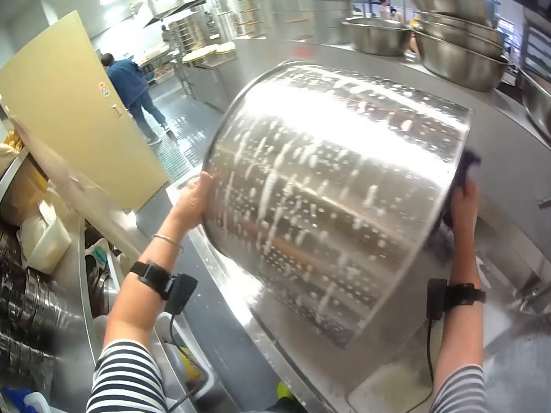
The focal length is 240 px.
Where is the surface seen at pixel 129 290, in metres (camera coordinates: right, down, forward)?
(-0.215, 0.120, 0.284)

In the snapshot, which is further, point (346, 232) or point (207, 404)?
point (207, 404)

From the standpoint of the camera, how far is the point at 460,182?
36.3 centimetres

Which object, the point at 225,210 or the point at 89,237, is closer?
the point at 225,210

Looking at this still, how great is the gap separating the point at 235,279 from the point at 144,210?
1.706m

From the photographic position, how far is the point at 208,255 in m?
0.711

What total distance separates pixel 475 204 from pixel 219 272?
67.9 centimetres

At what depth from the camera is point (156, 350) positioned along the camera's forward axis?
0.719 meters

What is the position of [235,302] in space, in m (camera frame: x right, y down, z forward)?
(-0.111, 0.262, 0.608)

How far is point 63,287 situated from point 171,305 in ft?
1.966

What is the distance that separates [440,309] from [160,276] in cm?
45.5

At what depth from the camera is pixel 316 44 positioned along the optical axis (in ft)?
2.192

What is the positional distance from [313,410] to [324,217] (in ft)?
1.531

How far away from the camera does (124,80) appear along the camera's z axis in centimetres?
206.3

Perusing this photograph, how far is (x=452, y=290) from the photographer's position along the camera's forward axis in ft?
0.950

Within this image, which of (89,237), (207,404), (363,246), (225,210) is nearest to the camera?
(363,246)

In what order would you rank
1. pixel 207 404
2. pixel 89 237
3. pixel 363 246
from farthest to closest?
pixel 89 237, pixel 207 404, pixel 363 246

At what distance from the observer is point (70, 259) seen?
1.920 ft

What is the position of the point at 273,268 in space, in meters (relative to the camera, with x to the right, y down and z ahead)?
(-0.003, 0.080, 0.300)

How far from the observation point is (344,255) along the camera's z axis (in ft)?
0.723

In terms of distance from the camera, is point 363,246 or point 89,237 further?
point 89,237

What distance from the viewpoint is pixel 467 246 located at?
30.3 centimetres

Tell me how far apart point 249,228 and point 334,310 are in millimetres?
150
